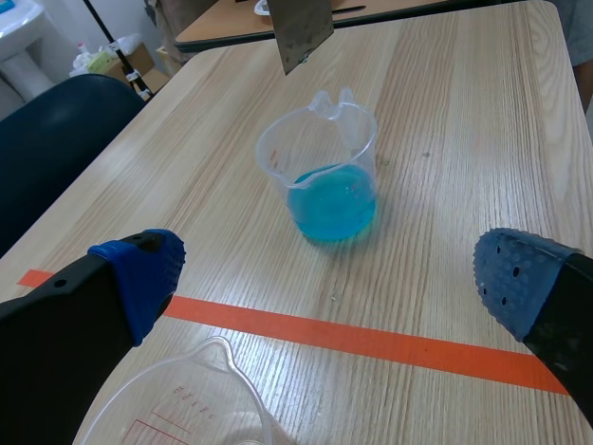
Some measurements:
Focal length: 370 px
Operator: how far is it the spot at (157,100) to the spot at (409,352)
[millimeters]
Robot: 584
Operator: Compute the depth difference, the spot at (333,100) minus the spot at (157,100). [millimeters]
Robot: -160
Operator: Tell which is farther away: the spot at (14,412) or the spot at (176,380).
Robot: spot at (176,380)
